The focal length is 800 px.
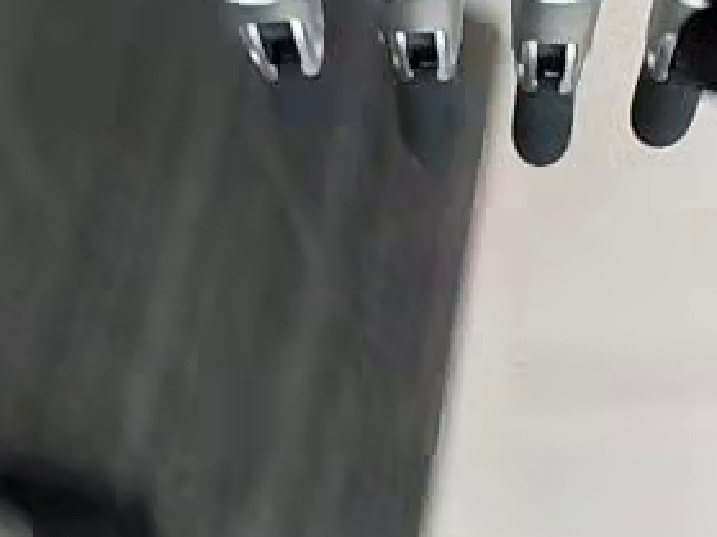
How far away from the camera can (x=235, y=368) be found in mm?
693

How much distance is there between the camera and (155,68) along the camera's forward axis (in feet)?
2.326

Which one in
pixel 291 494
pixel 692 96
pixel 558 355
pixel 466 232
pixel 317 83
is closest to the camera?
pixel 692 96

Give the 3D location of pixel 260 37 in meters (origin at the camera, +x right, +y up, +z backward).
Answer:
(-0.016, 0.040, -0.149)

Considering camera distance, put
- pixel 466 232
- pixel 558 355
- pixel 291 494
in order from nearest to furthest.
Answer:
pixel 558 355 → pixel 291 494 → pixel 466 232

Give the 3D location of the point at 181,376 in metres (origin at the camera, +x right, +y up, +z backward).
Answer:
(-0.133, -0.085, -0.675)

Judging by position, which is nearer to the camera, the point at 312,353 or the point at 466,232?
the point at 312,353

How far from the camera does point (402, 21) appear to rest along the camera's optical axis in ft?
0.547

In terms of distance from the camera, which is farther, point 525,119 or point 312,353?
point 312,353

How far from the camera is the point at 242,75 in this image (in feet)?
2.425

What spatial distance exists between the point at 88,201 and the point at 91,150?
0.040 meters

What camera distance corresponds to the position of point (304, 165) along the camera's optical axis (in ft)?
2.457

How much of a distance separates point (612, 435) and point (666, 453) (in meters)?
0.057

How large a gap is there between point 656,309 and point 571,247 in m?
0.125

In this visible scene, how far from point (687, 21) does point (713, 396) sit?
0.465 metres

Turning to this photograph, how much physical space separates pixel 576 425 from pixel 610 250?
13.9cm

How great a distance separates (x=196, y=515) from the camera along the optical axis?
2.174ft

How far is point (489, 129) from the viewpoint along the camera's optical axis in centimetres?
83.7

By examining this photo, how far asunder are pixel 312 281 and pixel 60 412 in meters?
0.214

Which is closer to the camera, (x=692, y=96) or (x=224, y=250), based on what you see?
(x=692, y=96)

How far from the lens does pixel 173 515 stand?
65.6 centimetres

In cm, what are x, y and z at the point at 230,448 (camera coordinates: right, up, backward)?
(-9.8, -14.5, -68.0)

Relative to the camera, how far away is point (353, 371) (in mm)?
736
